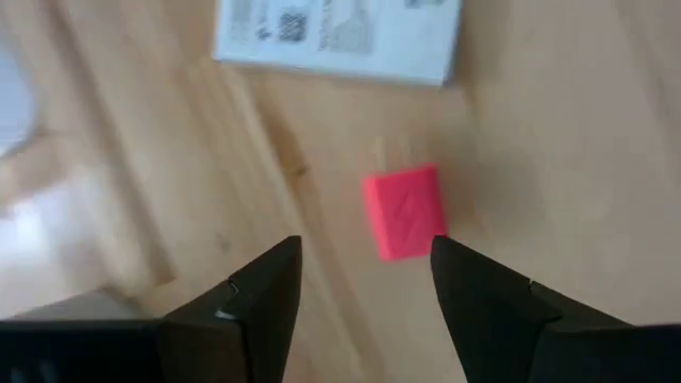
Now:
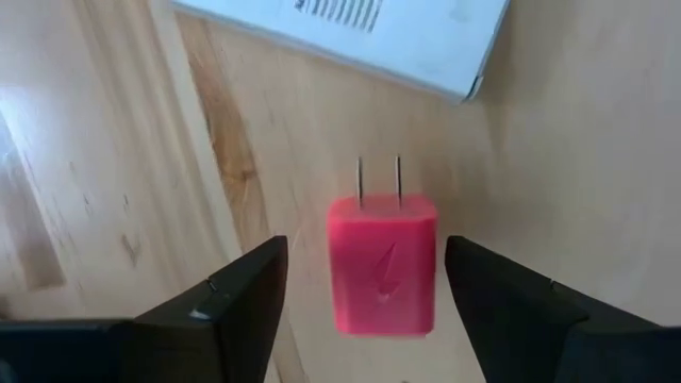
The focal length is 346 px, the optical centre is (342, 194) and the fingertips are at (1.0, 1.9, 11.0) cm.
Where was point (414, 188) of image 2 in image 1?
[423, 159]
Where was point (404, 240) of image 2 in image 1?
[416, 185]
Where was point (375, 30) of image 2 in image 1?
[371, 51]
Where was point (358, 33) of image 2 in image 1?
[360, 55]
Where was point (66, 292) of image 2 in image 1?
[178, 284]
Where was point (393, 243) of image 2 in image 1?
[408, 189]
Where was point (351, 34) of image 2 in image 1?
[356, 57]
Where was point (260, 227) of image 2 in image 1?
[314, 208]
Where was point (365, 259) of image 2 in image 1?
[391, 204]
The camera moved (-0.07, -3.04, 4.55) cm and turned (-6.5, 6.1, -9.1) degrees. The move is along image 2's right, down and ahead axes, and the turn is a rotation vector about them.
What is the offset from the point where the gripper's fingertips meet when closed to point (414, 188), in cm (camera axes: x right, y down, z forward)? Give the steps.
Match in image 1: (423, 159)
Lens distortion: small
With the camera's turn undone = (423, 159) rotated by (6.5, -6.1, 9.1) degrees = (394, 130)
Shift in y = 130 − 188 = -58 px
Pixels from centre = 130 − 194 = -64 px
Depth = (focal length × move down − pixels from centre × move ahead) / shift = (346 × (-3.04) − (-64) × 4.55) / (-58) = (-1051.84 − (-291.2)) / (-58) = -760.64 / (-58) = 13.1 cm
Right of the camera = (x − centre x) × depth / focal length = (414 − 342) × 13.1 / 346 = 2.7 cm
Down from the camera = (y − centre y) × depth / focal length = (188 − 194) × 13.1 / 346 = -0.2 cm
From the fingertips = (right, down, depth) − fingertips = (2.7, -0.2, 13.1) − (1.0, 1.9, 11.0) = (1.7, -2.1, 2.1) cm
Between the fingers? no
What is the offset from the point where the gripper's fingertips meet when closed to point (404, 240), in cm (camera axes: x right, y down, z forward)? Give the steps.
Match in image 1: (416, 185)
Lens distortion: small
With the camera's turn undone = (416, 185) rotated by (6.5, -6.1, 9.1) degrees = (382, 155)
Shift in y = 155 − 240 = -85 px
Pixels from centre = 155 − 194 = -39 px
Depth = (focal length × move down − pixels from centre × move ahead) / shift = (346 × (-3.04) − (-39) × 4.55) / (-85) = (-1051.84 − (-177.45)) / (-85) = -874.39 / (-85) = 10.3 cm
Right of the camera = (x − centre x) × depth / focal length = (404 − 342) × 10.3 / 346 = 1.8 cm
Down from the camera = (y − centre y) × depth / focal length = (240 − 194) × 10.3 / 346 = 1.4 cm
From the fingertips = (right, down, depth) − fingertips = (1.8, 1.4, 10.3) − (1.0, 1.9, 11.0) = (0.8, -0.5, -0.7) cm
Between the fingers? yes
